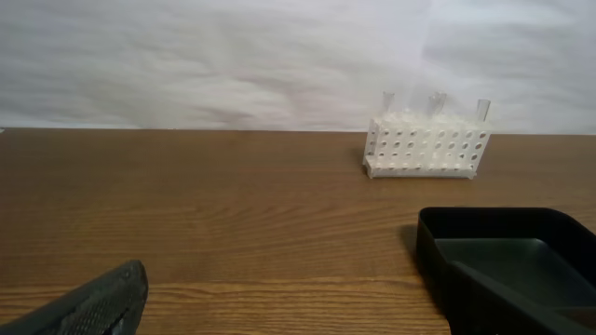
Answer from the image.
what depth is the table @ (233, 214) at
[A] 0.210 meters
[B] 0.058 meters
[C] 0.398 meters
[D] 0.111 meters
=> C
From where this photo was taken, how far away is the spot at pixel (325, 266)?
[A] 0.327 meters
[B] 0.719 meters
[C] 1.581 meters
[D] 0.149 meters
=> A
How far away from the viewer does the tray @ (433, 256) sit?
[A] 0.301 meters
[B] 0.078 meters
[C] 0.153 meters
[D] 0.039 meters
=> A
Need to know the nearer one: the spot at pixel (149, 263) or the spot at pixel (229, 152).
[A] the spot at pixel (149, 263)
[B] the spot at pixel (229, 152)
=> A
